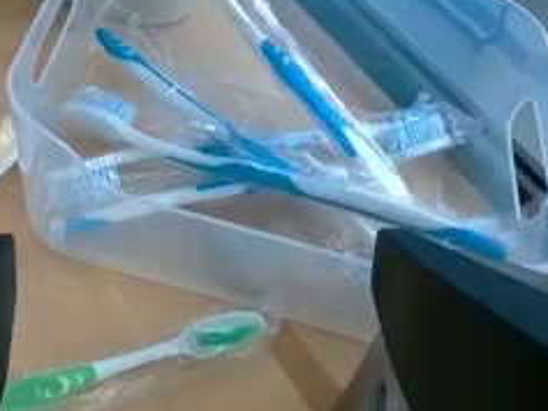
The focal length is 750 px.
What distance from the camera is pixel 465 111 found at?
36.2 centimetres

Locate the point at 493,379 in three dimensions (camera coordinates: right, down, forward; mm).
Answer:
(22, 18, 85)

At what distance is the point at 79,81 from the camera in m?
0.310

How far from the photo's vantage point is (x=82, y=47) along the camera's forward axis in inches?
12.09

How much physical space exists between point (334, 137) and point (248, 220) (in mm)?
52

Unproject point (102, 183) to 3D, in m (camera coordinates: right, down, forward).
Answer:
(-0.062, -0.008, 0.265)

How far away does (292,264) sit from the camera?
27.9 cm

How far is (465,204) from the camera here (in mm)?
353

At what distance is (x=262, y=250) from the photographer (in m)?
0.274

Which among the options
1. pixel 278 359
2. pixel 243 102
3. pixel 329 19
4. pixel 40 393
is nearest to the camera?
pixel 40 393

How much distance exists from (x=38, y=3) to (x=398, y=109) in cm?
19.1

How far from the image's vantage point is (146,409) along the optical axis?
10.61 inches

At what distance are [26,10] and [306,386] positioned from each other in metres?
0.226

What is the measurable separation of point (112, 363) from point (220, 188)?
0.266 feet

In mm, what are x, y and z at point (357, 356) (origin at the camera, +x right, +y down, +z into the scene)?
(30, 57, 307)

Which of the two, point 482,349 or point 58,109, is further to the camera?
point 58,109

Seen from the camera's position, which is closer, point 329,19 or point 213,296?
point 213,296

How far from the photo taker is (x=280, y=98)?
379 mm

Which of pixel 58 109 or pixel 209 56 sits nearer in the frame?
pixel 58 109

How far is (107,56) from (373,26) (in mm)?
139

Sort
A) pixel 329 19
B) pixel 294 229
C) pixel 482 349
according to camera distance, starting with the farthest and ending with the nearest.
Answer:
1. pixel 329 19
2. pixel 294 229
3. pixel 482 349

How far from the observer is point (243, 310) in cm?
30.1

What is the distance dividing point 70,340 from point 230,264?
65mm
